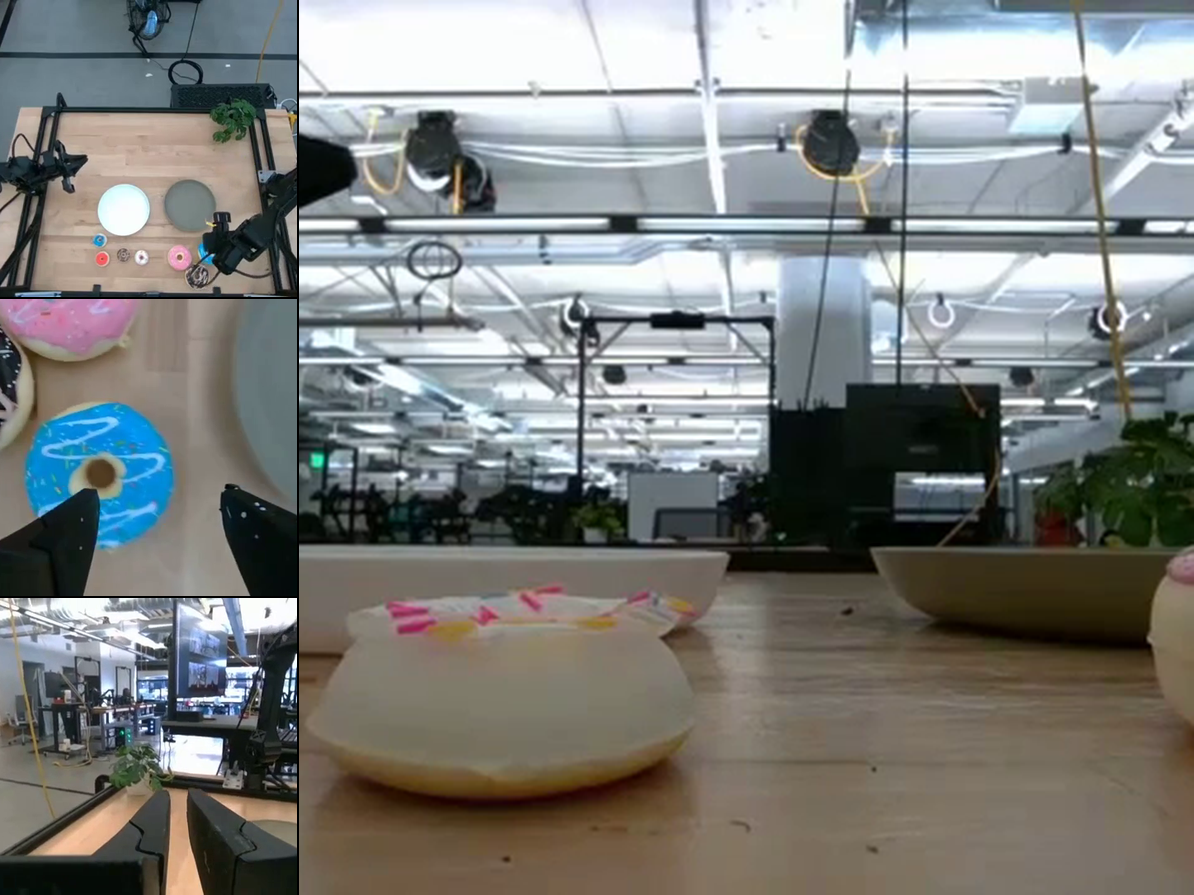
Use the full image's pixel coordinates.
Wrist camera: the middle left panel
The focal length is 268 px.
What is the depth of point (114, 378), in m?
0.162
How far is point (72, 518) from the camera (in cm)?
7.5
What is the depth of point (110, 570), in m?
0.169
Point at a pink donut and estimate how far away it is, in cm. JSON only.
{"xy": [71, 324], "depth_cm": 13.4}
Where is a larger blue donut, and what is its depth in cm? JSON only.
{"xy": [100, 472], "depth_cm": 14.0}
